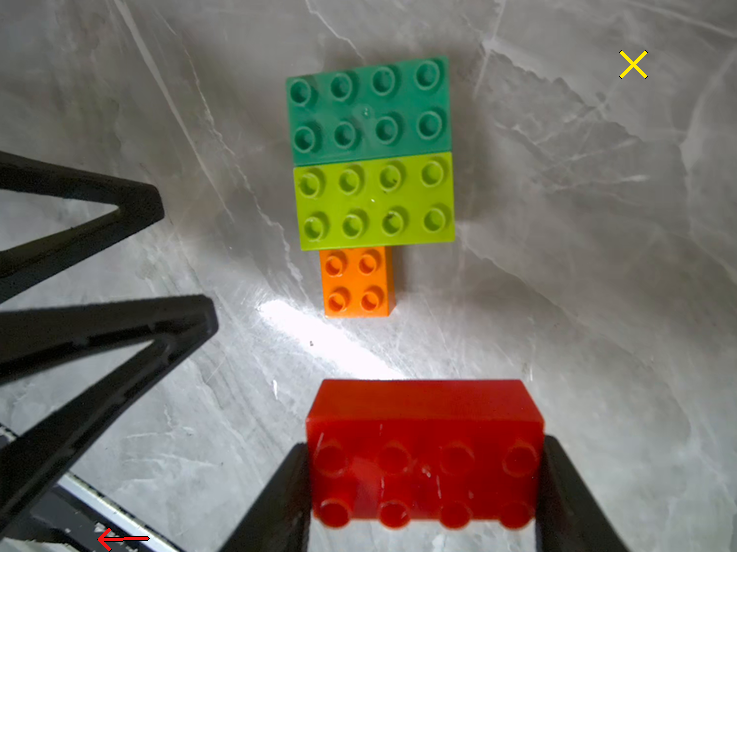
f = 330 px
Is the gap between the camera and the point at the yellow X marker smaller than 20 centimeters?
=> Yes.
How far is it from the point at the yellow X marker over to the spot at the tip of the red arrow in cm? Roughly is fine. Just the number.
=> 41
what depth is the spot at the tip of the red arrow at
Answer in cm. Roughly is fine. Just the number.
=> 24
